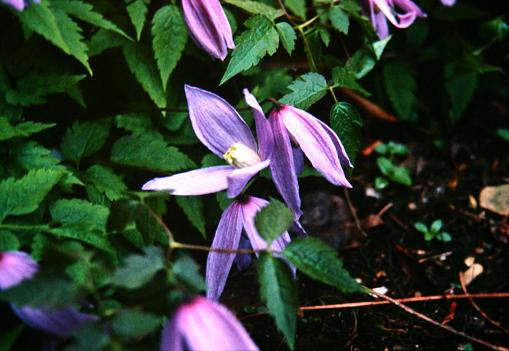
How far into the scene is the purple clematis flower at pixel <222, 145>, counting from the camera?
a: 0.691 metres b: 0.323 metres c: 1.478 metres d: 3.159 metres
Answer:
b
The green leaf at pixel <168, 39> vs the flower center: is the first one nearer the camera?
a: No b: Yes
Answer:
a
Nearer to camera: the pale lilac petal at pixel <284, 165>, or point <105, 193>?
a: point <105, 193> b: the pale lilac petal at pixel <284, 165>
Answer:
b
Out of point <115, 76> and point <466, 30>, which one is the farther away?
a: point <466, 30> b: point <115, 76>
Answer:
a
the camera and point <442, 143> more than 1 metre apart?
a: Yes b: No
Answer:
b
